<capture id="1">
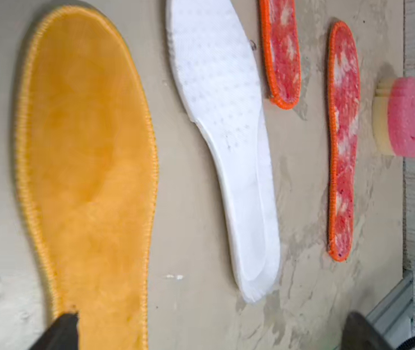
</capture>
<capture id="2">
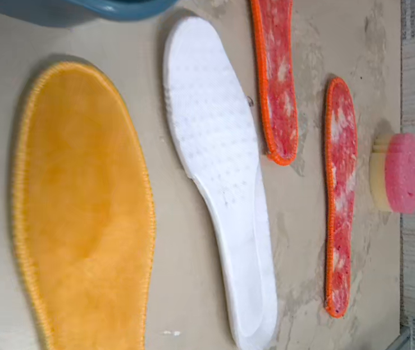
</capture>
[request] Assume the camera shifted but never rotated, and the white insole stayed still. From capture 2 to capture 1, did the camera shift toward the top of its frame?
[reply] No
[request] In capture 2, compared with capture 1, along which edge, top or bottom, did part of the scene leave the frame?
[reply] Bottom
